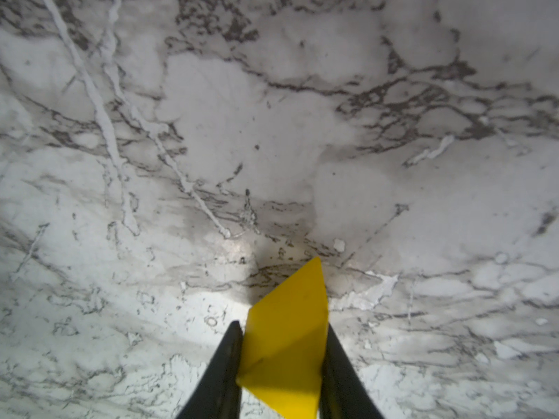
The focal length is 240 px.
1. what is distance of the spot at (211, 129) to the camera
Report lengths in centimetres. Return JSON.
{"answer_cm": 8.0}
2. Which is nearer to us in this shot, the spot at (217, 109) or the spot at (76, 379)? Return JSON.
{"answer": "spot at (217, 109)"}
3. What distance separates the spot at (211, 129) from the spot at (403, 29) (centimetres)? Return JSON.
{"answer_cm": 6.4}
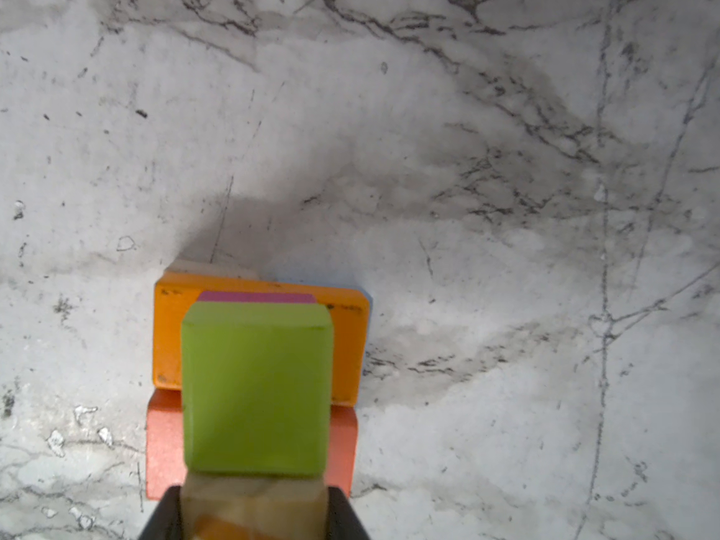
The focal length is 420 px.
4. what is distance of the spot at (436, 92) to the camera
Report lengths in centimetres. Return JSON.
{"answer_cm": 13.6}
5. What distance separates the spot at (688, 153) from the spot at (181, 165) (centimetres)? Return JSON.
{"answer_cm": 15.7}
